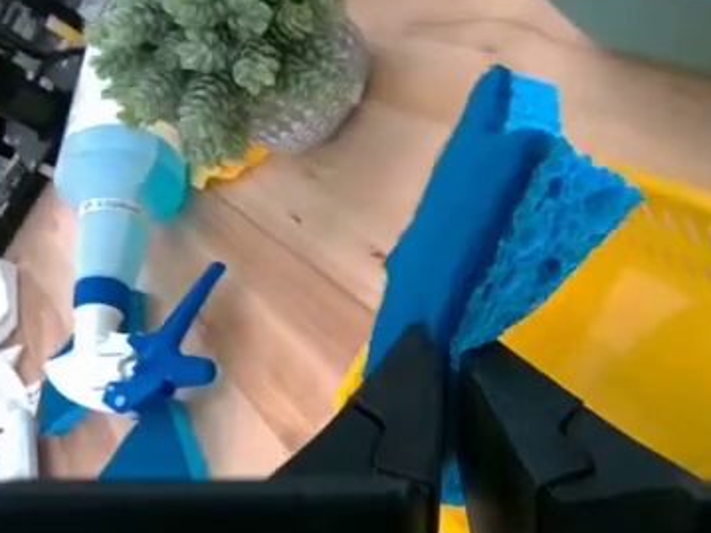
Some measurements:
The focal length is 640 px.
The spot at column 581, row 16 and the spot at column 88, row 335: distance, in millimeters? approx 321mm
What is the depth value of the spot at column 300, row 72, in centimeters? Close to 31.0cm.
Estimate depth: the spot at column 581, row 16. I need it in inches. It's roughly 9.6in from the lens.
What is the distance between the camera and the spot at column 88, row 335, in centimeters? The camera is 39.4cm from the spot at column 88, row 335.
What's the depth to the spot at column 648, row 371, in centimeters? Approximately 21.4cm.
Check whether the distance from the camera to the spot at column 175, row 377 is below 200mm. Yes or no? no
